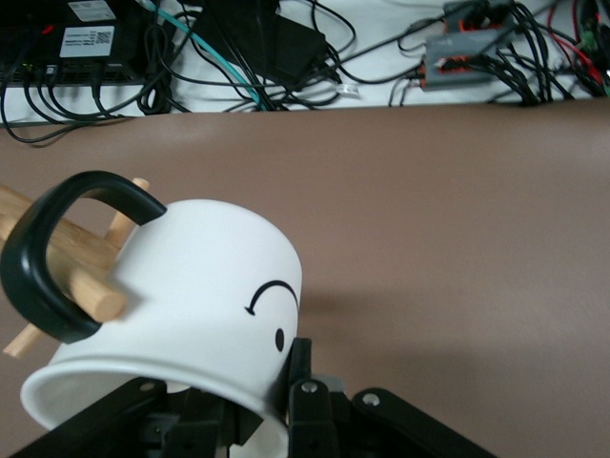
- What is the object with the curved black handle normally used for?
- It is normally used for holding drinks.
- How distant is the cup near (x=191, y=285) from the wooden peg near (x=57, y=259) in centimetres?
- 4.3 cm.
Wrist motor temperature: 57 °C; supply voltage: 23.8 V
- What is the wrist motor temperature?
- 57 °C
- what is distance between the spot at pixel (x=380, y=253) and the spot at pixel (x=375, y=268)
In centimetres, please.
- 2.0 cm.
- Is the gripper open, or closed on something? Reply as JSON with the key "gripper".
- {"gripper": "closed on something"}
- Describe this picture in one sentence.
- A white cup with a black handle and a simple face drawn on it hangs tilted on a wooden peg stand, with black gripper jaws at its rim and a tangle of cables and electronics behind it.
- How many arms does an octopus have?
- An octopus has eight arms.
